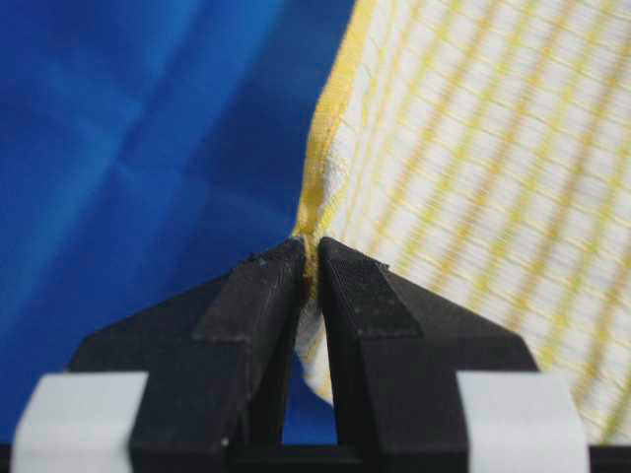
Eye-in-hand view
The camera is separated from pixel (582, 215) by 211 millimeters.
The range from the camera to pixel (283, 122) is 227 millimeters.
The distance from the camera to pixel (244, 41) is 237 millimeters.
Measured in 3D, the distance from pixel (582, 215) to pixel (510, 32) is 76 millimeters.
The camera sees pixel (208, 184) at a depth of 220 millimeters.
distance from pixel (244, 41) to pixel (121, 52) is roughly 46 millimeters
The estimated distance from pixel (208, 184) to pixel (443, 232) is 82 millimeters.
